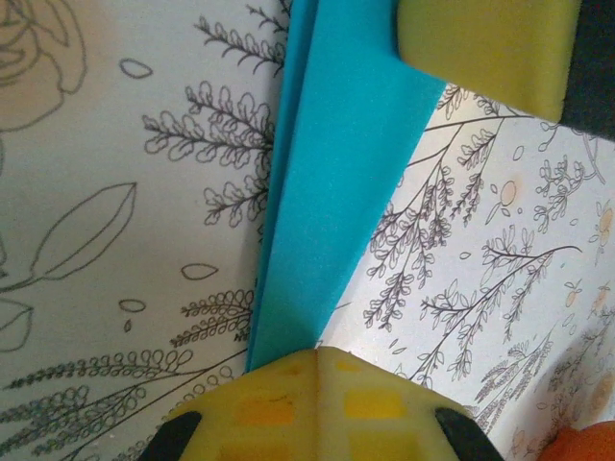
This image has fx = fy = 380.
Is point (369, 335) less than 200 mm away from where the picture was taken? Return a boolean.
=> true
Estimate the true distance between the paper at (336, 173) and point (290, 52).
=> 27 mm
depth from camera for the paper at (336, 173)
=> 85 mm
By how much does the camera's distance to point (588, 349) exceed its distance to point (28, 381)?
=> 150 mm
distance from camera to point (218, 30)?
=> 65 mm
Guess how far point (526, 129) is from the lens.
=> 125 mm
